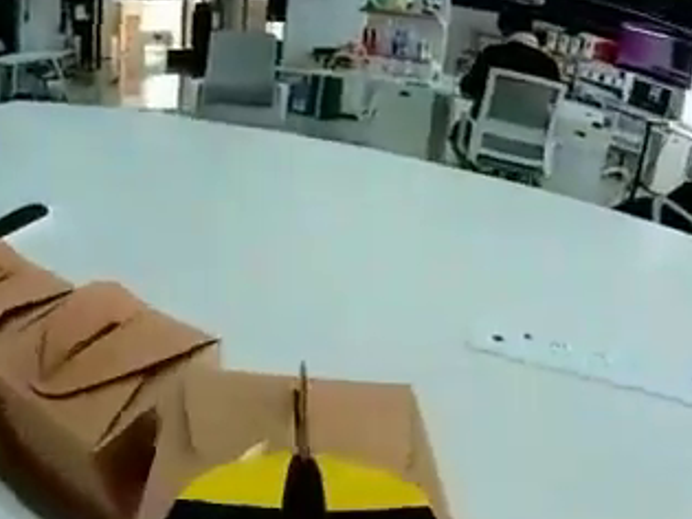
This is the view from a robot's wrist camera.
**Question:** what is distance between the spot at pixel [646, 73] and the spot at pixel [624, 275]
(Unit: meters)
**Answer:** I'd say 2.599 meters.

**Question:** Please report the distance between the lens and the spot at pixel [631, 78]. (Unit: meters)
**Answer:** Estimated at 2.491 meters.

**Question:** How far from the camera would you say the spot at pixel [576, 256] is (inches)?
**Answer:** The depth is 24.0 inches.

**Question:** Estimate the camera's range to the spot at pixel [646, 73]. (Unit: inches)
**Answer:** It's about 90.9 inches away.

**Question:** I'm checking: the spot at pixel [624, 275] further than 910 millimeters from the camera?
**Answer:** No

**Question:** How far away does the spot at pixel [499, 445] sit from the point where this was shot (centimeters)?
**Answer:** It's about 29.2 centimeters away.

